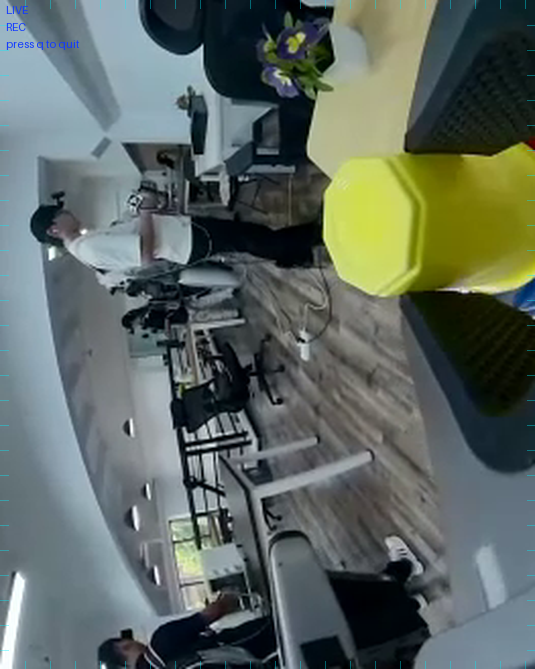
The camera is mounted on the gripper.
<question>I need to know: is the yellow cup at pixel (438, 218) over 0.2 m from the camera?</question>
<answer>no</answer>
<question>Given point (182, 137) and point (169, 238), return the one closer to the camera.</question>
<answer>Looks like point (169, 238).</answer>
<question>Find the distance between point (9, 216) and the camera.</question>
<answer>Approximately 2.12 m.</answer>
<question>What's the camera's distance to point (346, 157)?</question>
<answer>Around 0.41 m.</answer>
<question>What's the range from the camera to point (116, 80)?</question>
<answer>Roughly 1.27 m.</answer>
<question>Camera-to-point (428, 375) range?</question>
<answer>0.08 m, roughly.</answer>
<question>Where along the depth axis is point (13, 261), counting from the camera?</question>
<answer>About 2.29 m from the camera.</answer>
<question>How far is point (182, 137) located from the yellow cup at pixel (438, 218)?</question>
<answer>My estimate is 3.02 m.</answer>
